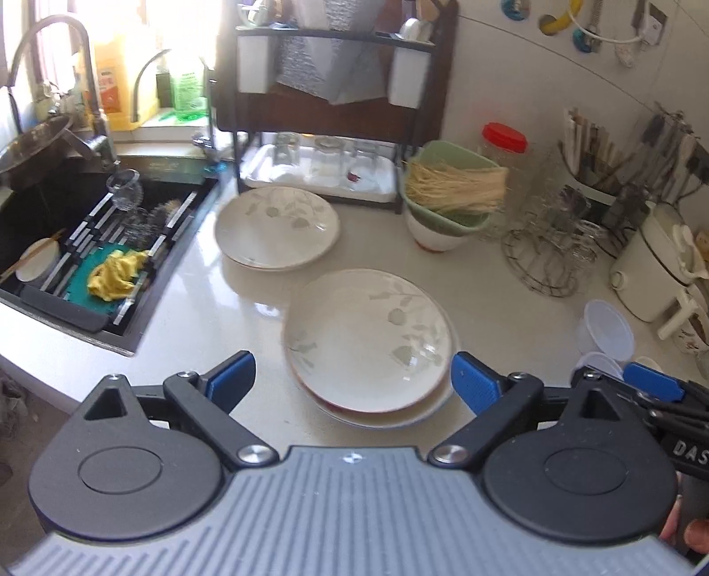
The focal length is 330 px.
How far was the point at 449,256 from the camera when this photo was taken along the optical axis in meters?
0.520

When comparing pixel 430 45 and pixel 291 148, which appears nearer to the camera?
pixel 430 45

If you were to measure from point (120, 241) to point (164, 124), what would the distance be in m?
0.304

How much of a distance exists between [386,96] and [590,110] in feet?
1.509

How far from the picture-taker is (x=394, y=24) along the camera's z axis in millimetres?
367

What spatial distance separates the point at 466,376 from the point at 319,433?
0.244 m

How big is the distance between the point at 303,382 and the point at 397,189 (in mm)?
399

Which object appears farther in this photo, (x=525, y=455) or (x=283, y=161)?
(x=283, y=161)

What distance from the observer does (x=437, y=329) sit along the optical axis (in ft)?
1.253

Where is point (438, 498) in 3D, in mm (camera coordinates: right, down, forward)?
(15, 38, 46)

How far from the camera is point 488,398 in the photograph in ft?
0.332

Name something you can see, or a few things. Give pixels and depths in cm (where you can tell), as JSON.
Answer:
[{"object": "bowl", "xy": [438, 239], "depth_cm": 46.1}, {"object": "dish rack", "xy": [328, 111]}, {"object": "sink", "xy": [89, 239], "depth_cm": 50.2}]

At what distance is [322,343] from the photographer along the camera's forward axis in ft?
1.240

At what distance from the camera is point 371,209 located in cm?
57.1

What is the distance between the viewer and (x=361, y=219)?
54.8cm

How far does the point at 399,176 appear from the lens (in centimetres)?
64.4

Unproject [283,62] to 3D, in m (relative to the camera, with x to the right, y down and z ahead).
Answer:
(-0.100, -0.307, 0.397)

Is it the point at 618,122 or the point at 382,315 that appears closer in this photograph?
the point at 382,315
